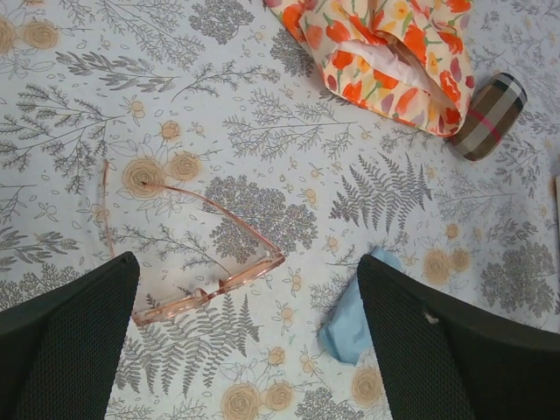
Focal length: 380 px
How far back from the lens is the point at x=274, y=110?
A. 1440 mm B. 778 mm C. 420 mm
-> C
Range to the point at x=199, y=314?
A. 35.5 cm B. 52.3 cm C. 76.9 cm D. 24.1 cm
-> A
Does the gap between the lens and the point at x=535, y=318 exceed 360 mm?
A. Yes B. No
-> A
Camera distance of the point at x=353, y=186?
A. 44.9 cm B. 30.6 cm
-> A
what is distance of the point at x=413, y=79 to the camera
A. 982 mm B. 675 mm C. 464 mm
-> C
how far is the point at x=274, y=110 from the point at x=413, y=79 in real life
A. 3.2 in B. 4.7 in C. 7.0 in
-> C
